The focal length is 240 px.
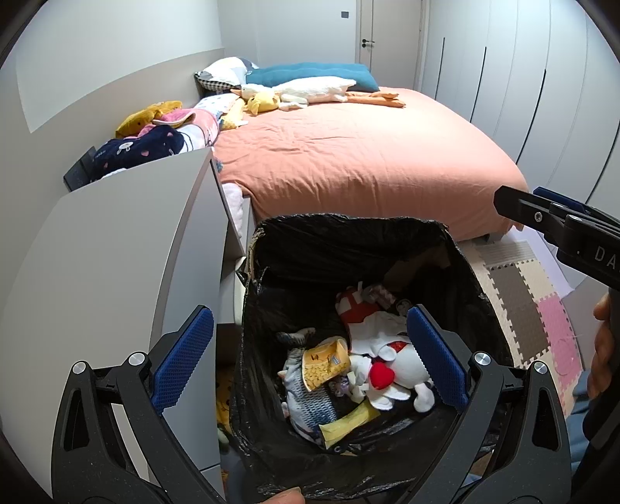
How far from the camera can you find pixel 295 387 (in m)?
0.340

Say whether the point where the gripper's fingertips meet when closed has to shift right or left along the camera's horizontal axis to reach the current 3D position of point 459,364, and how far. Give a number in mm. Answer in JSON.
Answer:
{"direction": "right", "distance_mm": 51}

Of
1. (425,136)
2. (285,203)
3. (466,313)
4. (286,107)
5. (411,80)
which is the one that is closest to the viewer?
(466,313)

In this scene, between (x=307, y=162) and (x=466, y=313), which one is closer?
(x=466, y=313)

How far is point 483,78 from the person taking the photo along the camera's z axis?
1.364 m

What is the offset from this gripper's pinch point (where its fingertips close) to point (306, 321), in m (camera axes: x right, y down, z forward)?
(-0.009, 0.101, 0.289)

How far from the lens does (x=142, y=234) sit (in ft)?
0.799

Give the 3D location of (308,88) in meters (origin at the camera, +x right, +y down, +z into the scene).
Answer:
(-0.019, -1.004, 1.283)

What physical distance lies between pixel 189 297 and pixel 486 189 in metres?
1.182

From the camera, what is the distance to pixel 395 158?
2.908ft

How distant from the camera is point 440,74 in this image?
196.4cm

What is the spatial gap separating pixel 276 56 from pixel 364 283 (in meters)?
2.784

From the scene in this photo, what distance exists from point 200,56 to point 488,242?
2.436 m

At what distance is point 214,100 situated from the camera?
126.3 centimetres

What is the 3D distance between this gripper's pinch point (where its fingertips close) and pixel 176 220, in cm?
21.9

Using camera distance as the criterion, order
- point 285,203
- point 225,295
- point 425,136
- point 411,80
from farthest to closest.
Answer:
point 411,80, point 425,136, point 285,203, point 225,295

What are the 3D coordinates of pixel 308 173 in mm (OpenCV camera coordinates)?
(-12, -261, 825)

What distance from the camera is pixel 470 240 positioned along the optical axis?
1165 millimetres

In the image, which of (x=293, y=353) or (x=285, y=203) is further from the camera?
(x=285, y=203)

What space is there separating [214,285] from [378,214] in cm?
69.8

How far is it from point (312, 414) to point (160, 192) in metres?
0.414

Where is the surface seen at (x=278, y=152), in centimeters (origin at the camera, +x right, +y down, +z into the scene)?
(-13.6, -37.9, 90.8)

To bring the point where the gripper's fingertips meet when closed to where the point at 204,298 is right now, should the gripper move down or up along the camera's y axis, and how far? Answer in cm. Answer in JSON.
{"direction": "down", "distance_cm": 3.9}

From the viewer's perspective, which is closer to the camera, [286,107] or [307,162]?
[307,162]

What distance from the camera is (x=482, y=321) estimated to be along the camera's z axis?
0.259 m

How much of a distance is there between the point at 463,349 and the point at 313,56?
3.032 metres

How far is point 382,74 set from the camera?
2.349 m
